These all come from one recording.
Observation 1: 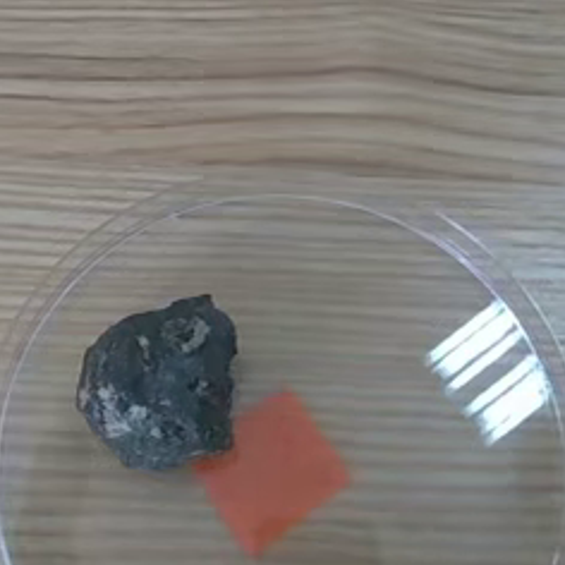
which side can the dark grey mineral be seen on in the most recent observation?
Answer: left
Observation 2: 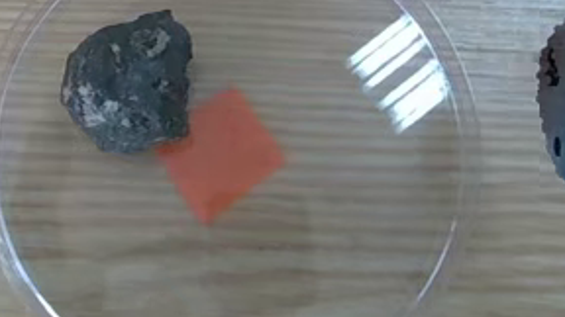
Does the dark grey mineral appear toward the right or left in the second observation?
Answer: left
